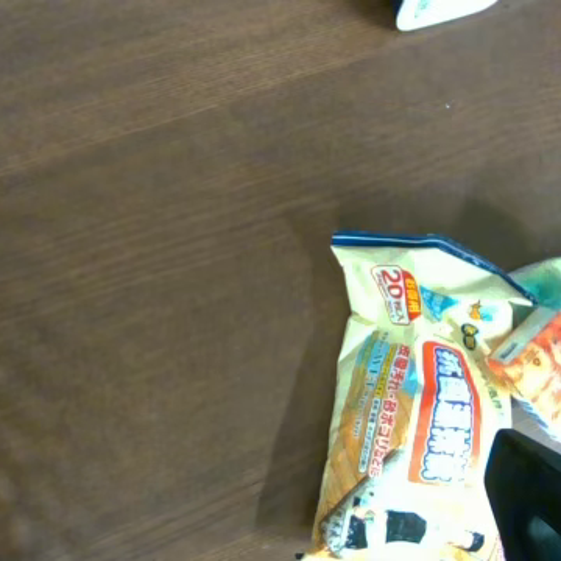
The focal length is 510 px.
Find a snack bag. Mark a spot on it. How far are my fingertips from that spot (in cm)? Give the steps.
Where the fingertips would meet: pixel (237, 461), depth ≈ 9.5 cm
Snack bag: pixel (421, 410), depth ≈ 29.3 cm
Forward = object depth − fingertip depth = 29.3 − 9.5 = 19.8 cm
Right of the fingertips ≈ 10.5 cm
Down from the fingertips ≈ 4.1 cm
Straight-line distance = √(forward² + right² + down²) = √(19.8² + 10.5² + 4.1²) = 22.8 cm
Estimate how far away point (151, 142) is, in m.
0.357
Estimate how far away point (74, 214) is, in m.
0.348
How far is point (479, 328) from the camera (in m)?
0.323
